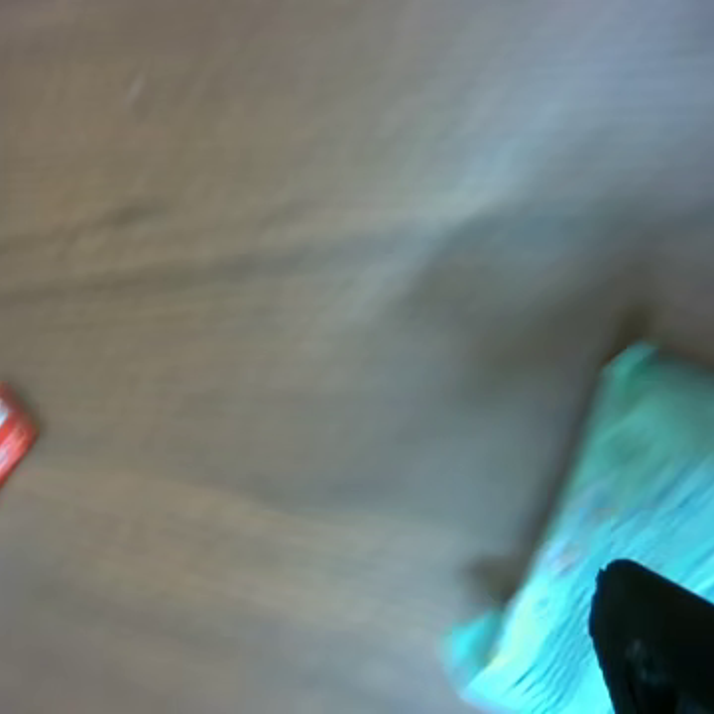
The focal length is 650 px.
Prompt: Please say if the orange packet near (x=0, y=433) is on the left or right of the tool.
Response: left

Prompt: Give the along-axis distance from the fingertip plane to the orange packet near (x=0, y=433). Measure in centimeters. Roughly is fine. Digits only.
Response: 20

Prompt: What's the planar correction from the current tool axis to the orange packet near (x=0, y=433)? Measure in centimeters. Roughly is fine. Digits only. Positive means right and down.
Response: (-14, 10)

